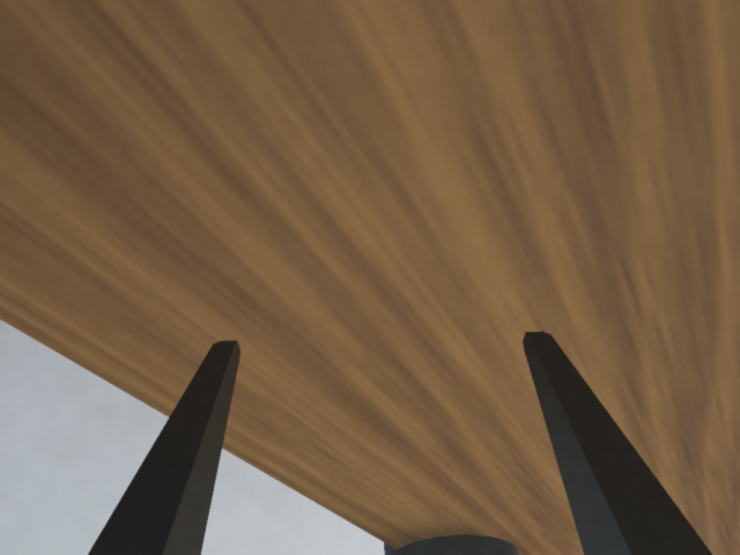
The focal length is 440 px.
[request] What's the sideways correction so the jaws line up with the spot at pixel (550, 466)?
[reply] Right 8.6 centimeters
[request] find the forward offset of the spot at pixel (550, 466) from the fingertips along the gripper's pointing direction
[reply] Around 3.1 centimeters
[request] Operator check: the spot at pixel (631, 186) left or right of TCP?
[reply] Right
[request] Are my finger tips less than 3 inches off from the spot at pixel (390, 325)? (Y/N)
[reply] Y
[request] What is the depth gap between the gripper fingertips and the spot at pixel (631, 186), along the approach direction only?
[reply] Around 3.5 centimeters
